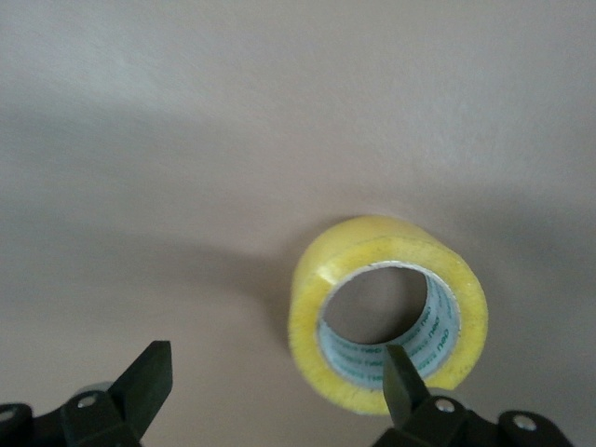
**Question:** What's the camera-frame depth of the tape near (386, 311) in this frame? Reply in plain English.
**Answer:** Estimated at 0.249 metres.

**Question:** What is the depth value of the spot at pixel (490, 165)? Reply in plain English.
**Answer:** It's about 0.225 metres away.

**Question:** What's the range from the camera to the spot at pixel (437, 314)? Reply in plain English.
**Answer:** Roughly 0.228 metres.

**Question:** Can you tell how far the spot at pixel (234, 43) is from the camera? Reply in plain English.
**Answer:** 0.207 metres, roughly.

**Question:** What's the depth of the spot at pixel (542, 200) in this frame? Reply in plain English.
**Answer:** It's 0.230 metres away.

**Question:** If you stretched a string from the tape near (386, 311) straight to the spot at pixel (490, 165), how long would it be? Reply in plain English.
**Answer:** Somewhere around 0.117 metres.

